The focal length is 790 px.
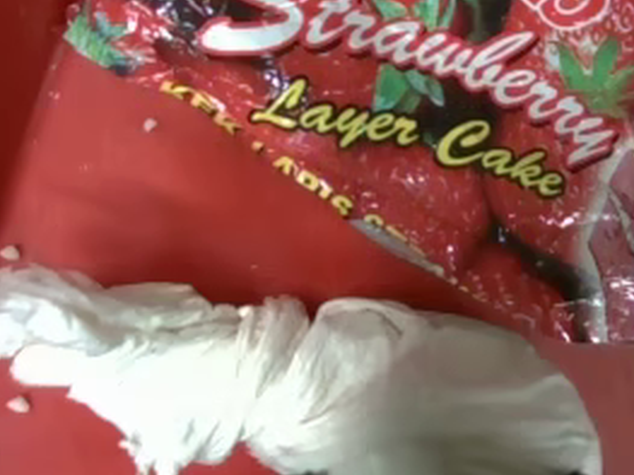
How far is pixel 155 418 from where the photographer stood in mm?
97

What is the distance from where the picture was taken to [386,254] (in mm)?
107

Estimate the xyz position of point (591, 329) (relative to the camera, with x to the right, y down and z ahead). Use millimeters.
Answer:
(37, 12, 102)

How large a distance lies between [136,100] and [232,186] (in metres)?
0.02

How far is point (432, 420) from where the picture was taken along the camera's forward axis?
0.09 metres

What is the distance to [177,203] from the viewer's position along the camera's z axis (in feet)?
0.34

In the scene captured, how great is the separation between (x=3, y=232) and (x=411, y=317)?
0.169ft

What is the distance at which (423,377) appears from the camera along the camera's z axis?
3.71 inches

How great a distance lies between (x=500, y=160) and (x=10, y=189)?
0.197ft

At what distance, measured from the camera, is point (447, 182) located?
0.10 metres

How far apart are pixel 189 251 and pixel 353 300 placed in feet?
0.07

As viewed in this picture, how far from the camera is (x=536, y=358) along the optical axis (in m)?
0.10

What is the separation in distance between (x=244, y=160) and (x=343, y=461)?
3.9 cm

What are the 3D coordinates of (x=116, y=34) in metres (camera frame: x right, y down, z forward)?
(-0.023, -0.023, 0.095)

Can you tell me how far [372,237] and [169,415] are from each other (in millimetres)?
33

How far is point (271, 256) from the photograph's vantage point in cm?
10.7

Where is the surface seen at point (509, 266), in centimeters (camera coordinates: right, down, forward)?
(2.5, 0.4, 10.1)

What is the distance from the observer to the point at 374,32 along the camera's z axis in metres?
0.09
